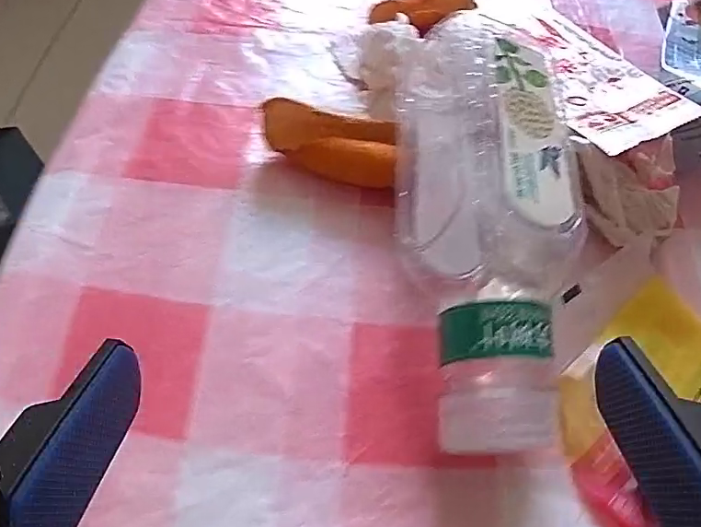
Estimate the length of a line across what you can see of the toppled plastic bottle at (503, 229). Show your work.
Real size ≈ 6.6 cm
Opposite edges: (402, 245), (582, 218)
Size in pixels = √((582 - 402)² + (245 - 218)²) = 182 px
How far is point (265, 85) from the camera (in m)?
0.296
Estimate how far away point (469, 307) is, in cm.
17.7
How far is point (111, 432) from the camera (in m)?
0.096
